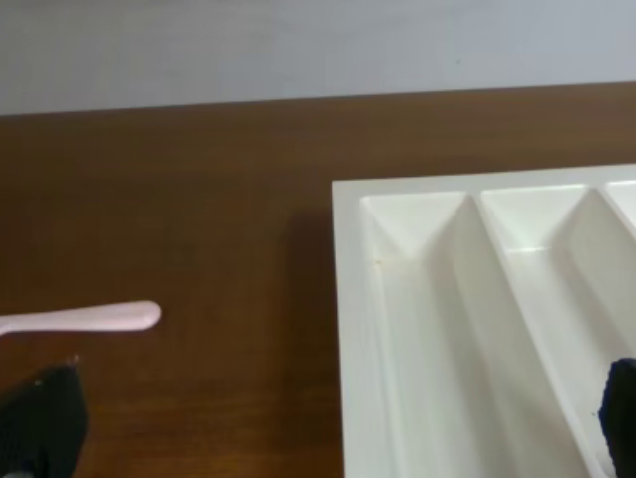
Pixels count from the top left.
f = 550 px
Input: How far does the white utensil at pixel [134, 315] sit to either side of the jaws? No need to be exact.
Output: From here, 5 inches to the left.
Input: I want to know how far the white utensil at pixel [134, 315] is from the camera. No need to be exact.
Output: Depth: 13 inches.
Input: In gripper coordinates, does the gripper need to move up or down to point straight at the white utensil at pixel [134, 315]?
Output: Go down.
